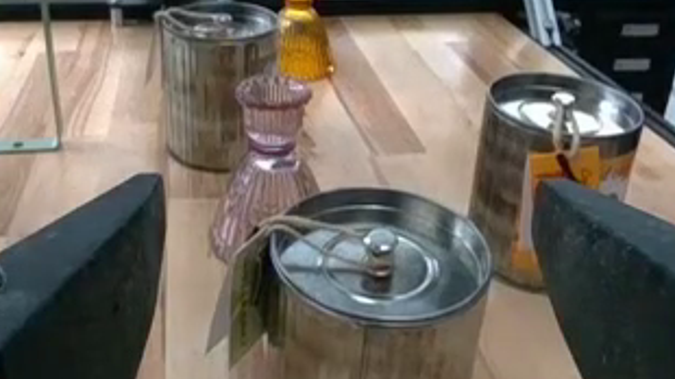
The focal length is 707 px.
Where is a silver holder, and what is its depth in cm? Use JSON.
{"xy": [373, 301], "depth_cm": 23.3}
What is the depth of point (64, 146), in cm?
50.4
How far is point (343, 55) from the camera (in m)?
0.682
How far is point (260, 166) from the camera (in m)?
0.385
